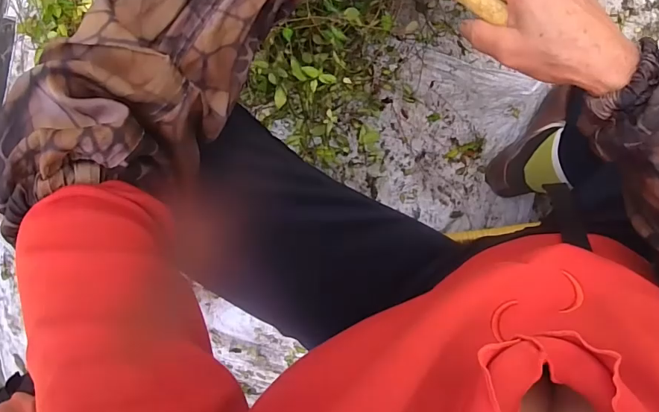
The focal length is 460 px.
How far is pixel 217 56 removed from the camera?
249 millimetres

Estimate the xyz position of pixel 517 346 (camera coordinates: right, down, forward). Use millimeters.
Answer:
(82, 68, 193)

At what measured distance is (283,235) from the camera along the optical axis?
1.232 ft

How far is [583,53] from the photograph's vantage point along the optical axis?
0.225 m

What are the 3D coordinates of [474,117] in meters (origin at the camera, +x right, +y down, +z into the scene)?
(0.204, -0.124, 0.616)

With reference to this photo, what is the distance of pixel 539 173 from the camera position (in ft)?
1.609

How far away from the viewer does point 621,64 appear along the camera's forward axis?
219 millimetres

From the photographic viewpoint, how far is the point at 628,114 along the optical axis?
220 mm

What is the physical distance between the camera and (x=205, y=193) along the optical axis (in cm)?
35.9

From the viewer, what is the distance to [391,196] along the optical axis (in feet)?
2.236

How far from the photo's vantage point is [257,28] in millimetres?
266

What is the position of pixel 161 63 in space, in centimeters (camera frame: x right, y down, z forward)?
(-8.3, -6.2, 20.1)
